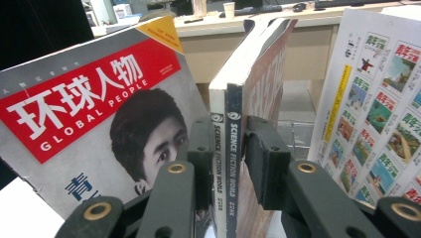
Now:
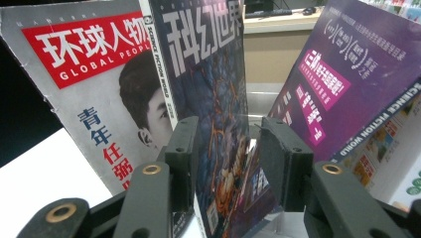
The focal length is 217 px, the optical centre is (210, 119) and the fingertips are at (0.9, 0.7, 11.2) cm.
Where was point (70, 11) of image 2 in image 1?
[49, 66]
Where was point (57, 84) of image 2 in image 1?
[37, 159]
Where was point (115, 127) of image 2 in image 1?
[109, 188]
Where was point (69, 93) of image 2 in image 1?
[53, 165]
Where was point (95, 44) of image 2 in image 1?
[80, 98]
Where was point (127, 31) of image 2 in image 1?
[116, 73]
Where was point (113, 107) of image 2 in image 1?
[105, 166]
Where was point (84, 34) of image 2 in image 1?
[67, 89]
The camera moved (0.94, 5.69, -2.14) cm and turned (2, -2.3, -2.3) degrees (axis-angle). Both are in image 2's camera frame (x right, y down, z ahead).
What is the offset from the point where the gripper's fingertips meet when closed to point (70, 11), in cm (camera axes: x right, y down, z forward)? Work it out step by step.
Same point in image 1: (49, 66)
Lens distortion: small
Corrected for the turn = (49, 66) rotated by (-2, 2.3, 2.3) degrees = (65, 69)
Parallax in y = 69 - 11 = 58 px
Pixels from centre = 69 - 119 = -50 px
Depth = (focal length · move down - pixels from centre · move ahead) / parallax = (217 · 5.69 - (-50) · (-2.14)) / 58 = (1234.73 - 107) / 58 = 1127.73 / 58 = 19.4 cm
Right of the camera ≈ -12.7 cm
Down from the camera ≈ -9.9 cm
Offset = (right, down, depth) - fingertips = (-12.7, -9.9, 19.4) - (0.9, 0.7, 11.2) = (-13.6, -10.6, 8.2) cm
Between the fingers? no
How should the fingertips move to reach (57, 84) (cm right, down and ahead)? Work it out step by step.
Same point in image 1: (37, 159)
Lens distortion: small
Corrected for the turn = (37, 159) rotated by (-2, 2.3, 2.3) degrees = (48, 159)
Parallax in y = 159 - 84 = 75 px
Pixels from centre = 159 - 119 = 40 px
Depth = (focal length · move down - pixels from centre · move ahead) / parallax = (217 · 5.69 - 40 · (-2.14)) / 75 = (1234.73 - (-85.6)) / 75 = 1320.33 / 75 = 17.6 cm
Right of the camera ≈ -12.6 cm
Down from the camera ≈ -2.9 cm
Offset = (right, down, depth) - fingertips = (-12.6, -2.9, 17.6) - (0.9, 0.7, 11.2) = (-13.5, -3.6, 6.4) cm
Between the fingers? no
